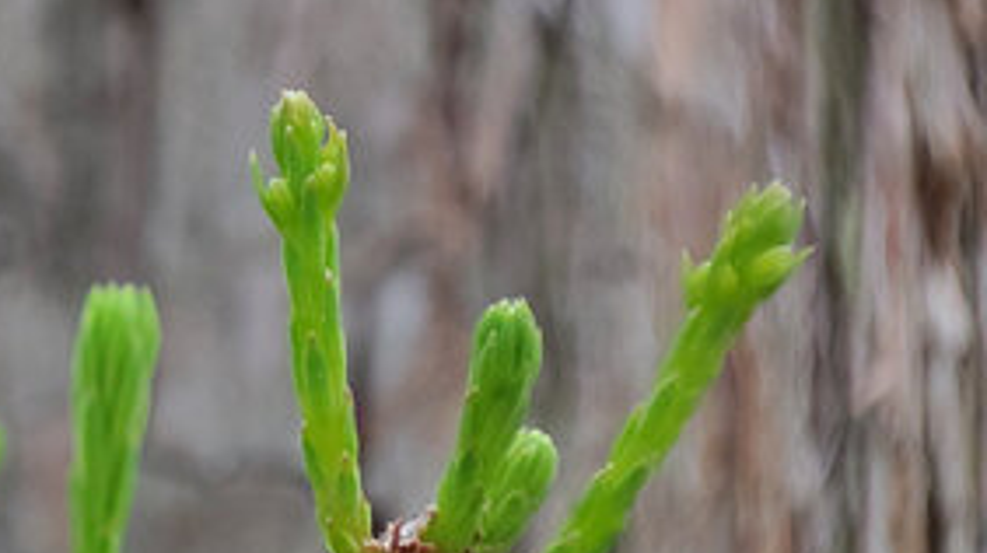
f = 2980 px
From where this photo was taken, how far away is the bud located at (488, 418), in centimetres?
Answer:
11.9 centimetres
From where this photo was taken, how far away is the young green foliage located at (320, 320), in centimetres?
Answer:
12.2 centimetres
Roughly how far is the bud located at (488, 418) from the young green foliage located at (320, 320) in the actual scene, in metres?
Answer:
0.008 metres
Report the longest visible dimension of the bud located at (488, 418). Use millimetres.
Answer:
10 millimetres
